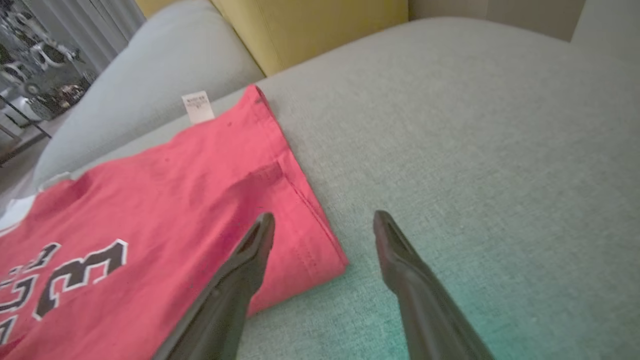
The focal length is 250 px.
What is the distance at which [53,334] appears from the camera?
139mm

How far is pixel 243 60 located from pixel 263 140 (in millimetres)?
455

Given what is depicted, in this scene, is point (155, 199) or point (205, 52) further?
point (205, 52)

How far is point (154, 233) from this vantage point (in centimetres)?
17.6

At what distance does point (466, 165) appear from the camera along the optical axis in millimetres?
154

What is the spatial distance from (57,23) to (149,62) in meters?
3.199

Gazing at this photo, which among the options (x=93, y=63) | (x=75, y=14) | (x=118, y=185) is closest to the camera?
(x=118, y=185)

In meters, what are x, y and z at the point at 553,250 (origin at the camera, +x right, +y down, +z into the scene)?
(0.113, 0.024, 0.115)

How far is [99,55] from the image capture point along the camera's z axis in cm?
269.1

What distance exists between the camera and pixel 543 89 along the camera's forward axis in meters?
0.180

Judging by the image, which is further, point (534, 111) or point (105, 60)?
point (105, 60)

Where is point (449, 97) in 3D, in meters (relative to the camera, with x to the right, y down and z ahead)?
(0.104, -0.084, 0.197)

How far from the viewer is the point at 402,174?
0.528 feet

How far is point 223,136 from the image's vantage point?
0.784 ft

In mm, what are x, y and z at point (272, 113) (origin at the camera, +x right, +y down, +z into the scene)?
(-47, -85, 242)

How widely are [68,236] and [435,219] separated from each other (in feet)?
0.953

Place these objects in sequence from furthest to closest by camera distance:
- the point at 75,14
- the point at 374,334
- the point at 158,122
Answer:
the point at 75,14 > the point at 158,122 > the point at 374,334

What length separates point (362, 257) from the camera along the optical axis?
0.135 m

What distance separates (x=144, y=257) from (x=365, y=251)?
0.139m

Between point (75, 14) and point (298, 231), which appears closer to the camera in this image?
point (298, 231)

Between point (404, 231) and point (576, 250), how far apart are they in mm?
80

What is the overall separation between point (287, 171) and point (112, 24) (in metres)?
3.802

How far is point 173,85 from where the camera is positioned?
0.509m
